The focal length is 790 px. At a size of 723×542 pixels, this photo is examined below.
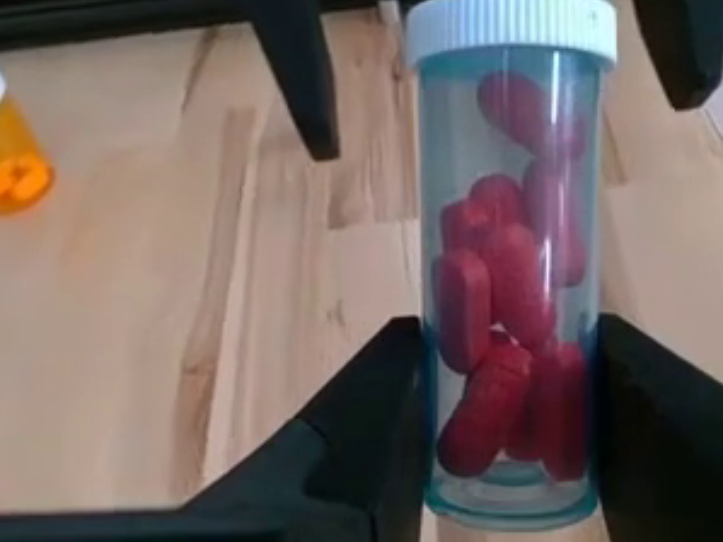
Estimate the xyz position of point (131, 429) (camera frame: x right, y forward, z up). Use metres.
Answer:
(-0.089, 0.321, -0.061)

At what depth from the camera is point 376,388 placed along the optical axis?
83 mm

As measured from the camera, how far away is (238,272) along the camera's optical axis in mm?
359

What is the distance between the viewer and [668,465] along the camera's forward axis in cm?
7.2

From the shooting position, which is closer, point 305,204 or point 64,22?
point 305,204

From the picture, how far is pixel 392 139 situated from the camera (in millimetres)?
395

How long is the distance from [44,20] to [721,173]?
15.89 inches

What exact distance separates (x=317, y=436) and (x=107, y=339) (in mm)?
296

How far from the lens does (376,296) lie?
1.112ft

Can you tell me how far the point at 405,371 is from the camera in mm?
87

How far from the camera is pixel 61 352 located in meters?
0.350

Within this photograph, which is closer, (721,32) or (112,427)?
(721,32)

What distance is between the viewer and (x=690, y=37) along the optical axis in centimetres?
9.8

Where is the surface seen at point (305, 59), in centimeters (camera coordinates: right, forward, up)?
(-0.8, 11.5, 3.1)

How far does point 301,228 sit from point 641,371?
293mm

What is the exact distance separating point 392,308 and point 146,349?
0.106 metres

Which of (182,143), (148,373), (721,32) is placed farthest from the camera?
(182,143)
